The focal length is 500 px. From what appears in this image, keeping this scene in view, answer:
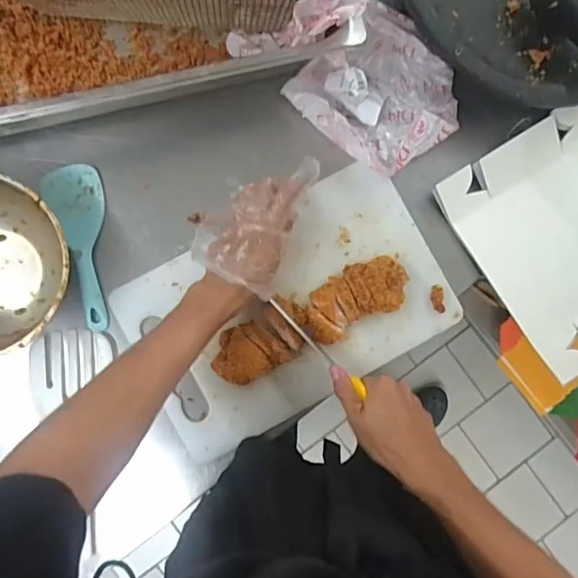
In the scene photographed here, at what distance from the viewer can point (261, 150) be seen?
62.8cm

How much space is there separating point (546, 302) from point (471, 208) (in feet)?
0.47

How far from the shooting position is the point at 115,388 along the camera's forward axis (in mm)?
411

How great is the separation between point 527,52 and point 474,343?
982 mm

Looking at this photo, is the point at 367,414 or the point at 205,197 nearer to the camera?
the point at 367,414

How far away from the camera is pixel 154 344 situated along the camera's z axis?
1.459 ft

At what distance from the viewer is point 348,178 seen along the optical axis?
0.60m

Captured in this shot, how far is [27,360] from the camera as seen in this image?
0.57 meters

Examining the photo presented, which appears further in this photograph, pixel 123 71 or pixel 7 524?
pixel 123 71

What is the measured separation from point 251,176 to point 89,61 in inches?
9.06

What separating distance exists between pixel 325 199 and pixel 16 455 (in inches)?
16.17

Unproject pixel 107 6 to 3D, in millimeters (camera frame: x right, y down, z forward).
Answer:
(-217, -337, 602)

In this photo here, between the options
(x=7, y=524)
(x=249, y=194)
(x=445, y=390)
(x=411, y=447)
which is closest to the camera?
(x=7, y=524)

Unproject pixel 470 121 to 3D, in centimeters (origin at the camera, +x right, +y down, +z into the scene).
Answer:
(21.6, -19.9, 59.8)

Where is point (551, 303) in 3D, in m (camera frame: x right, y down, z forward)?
(0.317, 0.018, 0.608)

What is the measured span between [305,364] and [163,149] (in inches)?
12.06

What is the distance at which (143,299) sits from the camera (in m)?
0.59

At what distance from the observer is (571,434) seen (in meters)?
1.20

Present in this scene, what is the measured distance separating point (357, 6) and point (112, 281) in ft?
1.31

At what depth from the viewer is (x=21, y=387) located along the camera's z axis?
1.862 feet

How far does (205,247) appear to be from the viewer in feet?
1.80

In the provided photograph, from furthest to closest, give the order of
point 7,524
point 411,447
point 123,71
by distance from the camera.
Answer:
point 123,71, point 411,447, point 7,524
